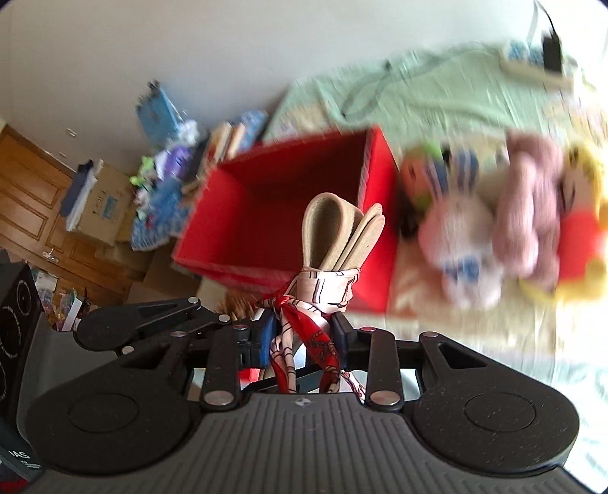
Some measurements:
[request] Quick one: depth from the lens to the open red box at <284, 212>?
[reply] It's roughly 423 mm from the lens.
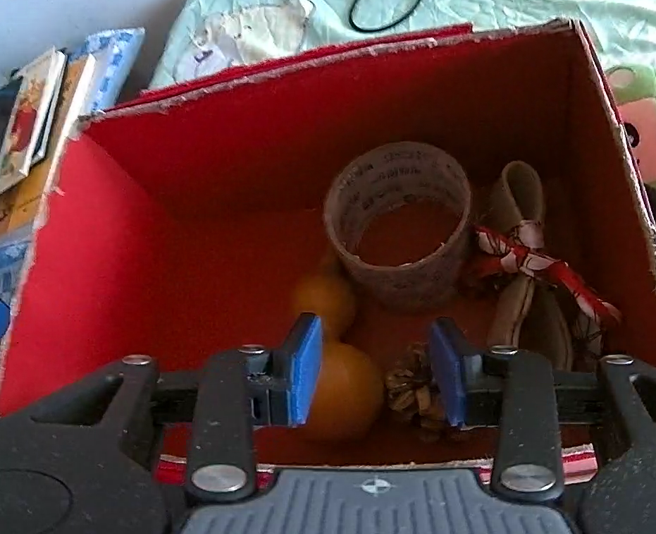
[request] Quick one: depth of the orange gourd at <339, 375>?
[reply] It's roughly 253 mm from the lens.
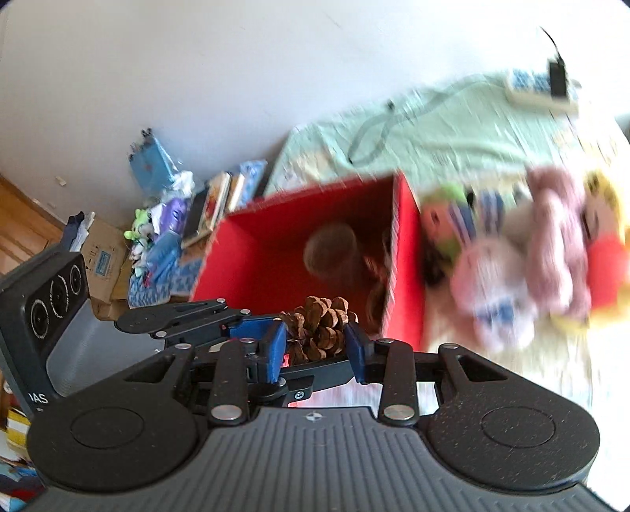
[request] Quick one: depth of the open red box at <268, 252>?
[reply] It's roughly 518 mm from the lens.
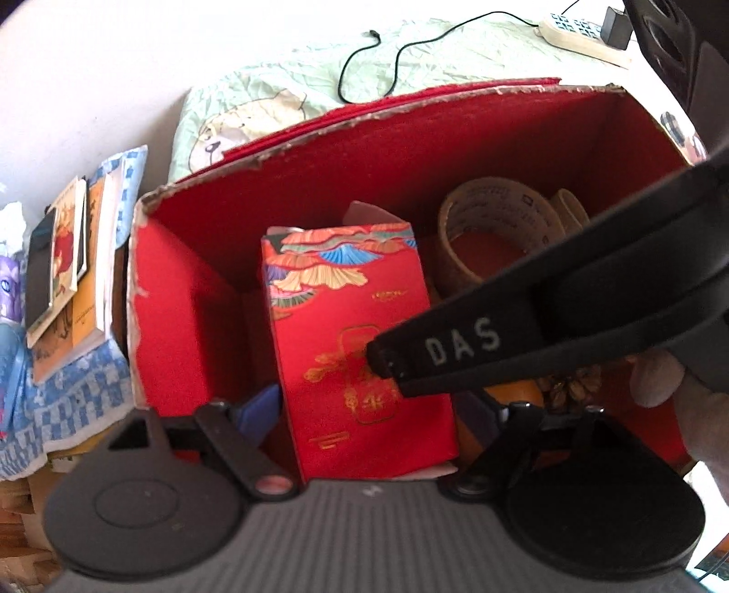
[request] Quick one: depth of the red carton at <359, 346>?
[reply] It's roughly 147 mm from the lens.
